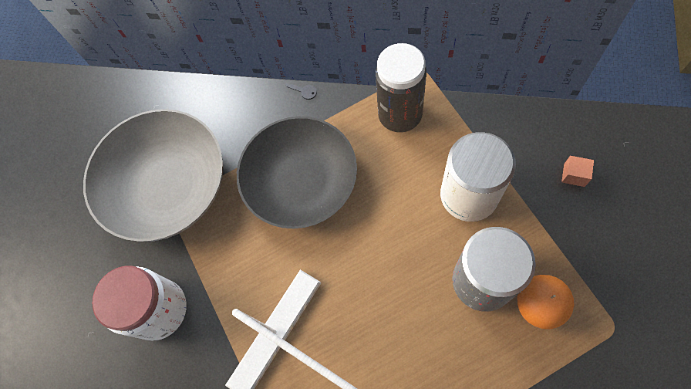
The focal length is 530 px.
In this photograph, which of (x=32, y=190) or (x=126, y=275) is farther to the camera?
(x=32, y=190)

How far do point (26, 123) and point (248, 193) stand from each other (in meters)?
0.37

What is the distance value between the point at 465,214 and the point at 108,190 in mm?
470

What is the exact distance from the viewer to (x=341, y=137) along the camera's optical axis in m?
0.70

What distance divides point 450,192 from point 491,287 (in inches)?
5.16

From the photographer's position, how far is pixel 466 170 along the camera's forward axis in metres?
0.58

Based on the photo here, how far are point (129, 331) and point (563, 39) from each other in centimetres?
101.5

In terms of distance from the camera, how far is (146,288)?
58.5cm

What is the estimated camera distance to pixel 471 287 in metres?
0.56

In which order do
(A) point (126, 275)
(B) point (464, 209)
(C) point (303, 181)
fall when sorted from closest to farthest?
(A) point (126, 275) → (B) point (464, 209) → (C) point (303, 181)

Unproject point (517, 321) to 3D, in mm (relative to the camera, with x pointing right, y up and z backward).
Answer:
(203, -150, -629)

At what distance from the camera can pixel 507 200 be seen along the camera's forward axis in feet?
2.24

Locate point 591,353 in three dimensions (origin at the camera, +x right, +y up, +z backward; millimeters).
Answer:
(282, -183, -611)

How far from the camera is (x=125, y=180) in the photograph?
28.76 inches

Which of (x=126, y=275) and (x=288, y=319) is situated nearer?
(x=126, y=275)

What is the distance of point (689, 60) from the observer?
1645mm

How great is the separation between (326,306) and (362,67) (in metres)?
0.82

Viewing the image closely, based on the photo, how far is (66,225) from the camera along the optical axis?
2.378 ft

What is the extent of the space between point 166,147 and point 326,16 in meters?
0.57

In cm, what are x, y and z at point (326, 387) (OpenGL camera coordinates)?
(-2.2, -22.5, -62.2)

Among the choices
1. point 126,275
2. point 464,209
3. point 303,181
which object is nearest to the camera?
point 126,275

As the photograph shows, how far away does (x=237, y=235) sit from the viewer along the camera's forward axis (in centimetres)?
69.7
